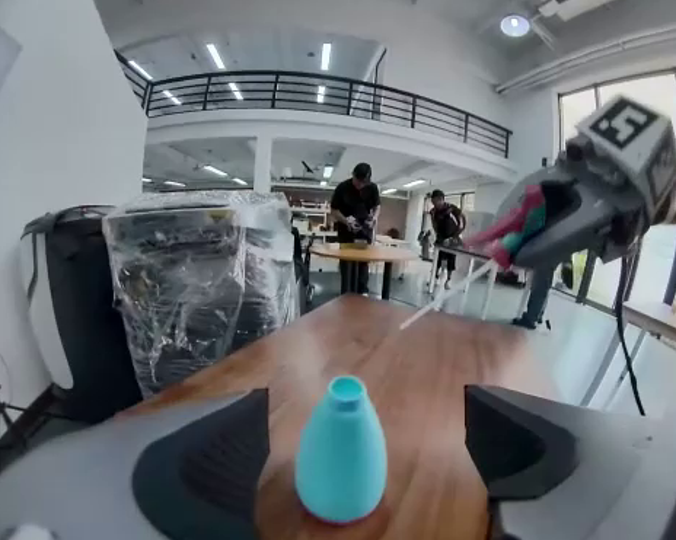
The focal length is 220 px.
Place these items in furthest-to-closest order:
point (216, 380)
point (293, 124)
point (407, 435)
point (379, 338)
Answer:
point (293, 124)
point (379, 338)
point (216, 380)
point (407, 435)

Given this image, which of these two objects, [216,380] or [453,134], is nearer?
[216,380]

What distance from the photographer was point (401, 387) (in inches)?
12.22

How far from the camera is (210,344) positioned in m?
0.479

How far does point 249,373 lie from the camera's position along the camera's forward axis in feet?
1.104

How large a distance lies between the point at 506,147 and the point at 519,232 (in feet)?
18.341

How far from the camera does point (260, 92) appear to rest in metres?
3.343

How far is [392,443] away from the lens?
21.3cm

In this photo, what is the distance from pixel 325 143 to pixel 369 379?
161.17 inches

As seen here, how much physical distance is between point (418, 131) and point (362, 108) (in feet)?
3.691

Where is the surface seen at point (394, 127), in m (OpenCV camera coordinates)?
(0.925, -2.553, 3.473)

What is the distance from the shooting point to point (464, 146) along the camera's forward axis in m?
3.548

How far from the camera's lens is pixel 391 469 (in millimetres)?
180

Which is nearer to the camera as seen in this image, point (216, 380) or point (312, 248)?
point (216, 380)

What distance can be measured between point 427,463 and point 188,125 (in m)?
4.896

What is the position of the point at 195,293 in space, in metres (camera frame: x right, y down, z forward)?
(-0.328, 0.050, 0.472)

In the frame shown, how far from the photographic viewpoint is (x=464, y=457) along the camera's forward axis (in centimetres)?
17.8

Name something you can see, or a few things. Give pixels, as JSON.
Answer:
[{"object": "bottle", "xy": [341, 449]}]
